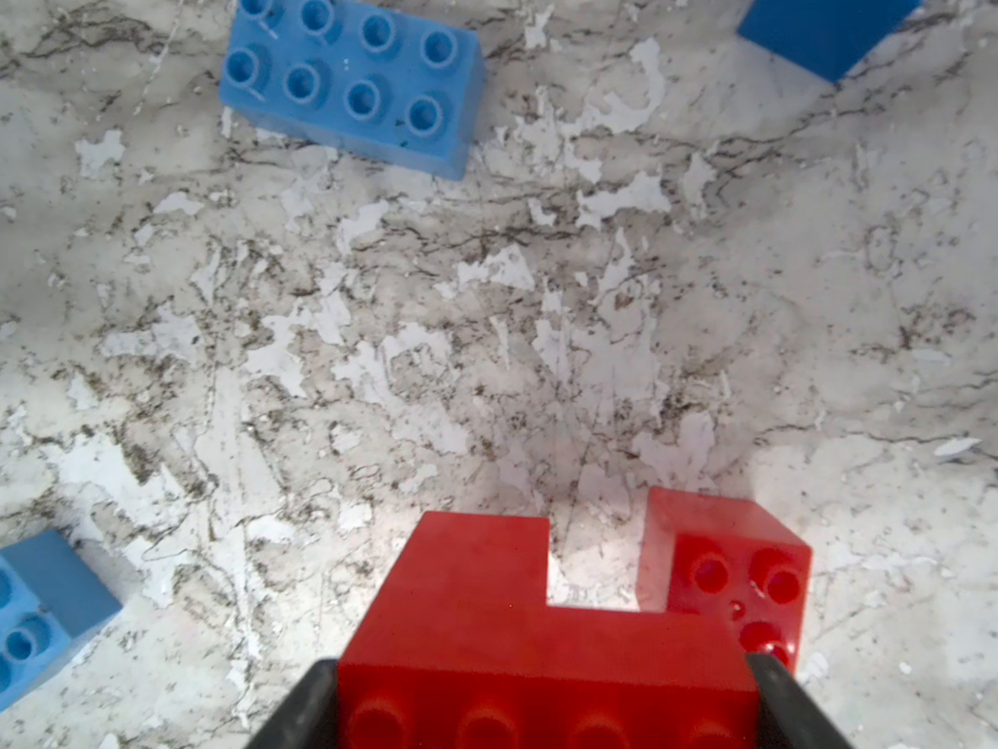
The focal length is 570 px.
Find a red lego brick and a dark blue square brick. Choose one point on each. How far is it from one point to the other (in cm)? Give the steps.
Red lego brick: pixel (549, 735), depth ≈ 7.4 cm
Dark blue square brick: pixel (31, 605), depth ≈ 15.7 cm
Difference in the image plane ≈ 14.1 cm
Depth difference = 15.7 − 7.4 = 8.3 cm
Distance = √(difference in the image plane² + depth difference²) = √(14.1² + 8.3²) = 16.4 cm
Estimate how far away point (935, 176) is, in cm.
16.1
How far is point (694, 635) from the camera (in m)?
0.083
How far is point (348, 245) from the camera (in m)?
0.168
